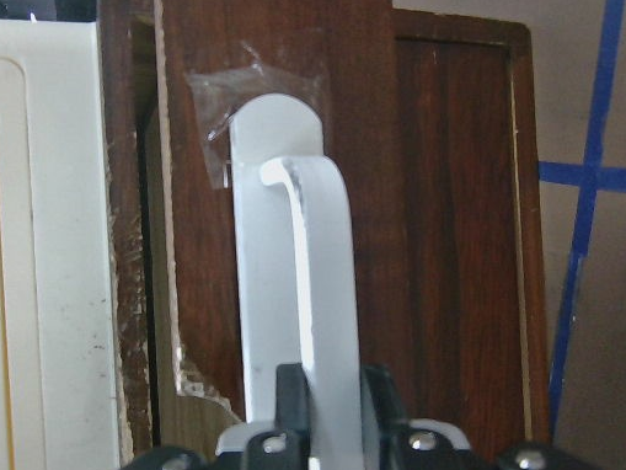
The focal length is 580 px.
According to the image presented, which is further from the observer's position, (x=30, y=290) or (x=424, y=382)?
(x=424, y=382)

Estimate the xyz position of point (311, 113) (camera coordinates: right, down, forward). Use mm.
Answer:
(0, -38, 183)

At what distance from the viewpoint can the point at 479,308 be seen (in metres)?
0.28

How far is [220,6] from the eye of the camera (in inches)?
7.20

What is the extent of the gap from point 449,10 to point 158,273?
0.804 ft

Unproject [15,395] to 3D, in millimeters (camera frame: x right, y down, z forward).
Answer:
(-113, 61, 213)

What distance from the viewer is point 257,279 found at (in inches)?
6.72

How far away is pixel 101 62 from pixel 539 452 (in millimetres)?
201

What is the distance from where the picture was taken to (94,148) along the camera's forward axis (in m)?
0.23

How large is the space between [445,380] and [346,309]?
142mm

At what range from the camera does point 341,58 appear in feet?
0.64

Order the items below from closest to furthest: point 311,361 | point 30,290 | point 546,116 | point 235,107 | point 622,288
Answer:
point 311,361, point 235,107, point 30,290, point 622,288, point 546,116

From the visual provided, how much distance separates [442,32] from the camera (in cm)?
27.6

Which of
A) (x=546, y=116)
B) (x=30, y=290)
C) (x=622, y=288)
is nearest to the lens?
(x=30, y=290)

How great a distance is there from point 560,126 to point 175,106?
7.44 inches

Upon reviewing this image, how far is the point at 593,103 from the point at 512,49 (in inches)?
2.03

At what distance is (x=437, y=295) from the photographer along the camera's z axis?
272 millimetres

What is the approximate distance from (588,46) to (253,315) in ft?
0.65

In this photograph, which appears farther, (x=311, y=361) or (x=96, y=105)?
(x=96, y=105)

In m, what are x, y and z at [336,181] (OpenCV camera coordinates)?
(0.006, -0.014, 0.154)

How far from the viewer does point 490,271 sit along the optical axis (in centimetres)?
28.2

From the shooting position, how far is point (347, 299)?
15.0 centimetres

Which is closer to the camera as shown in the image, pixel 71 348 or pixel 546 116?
pixel 71 348
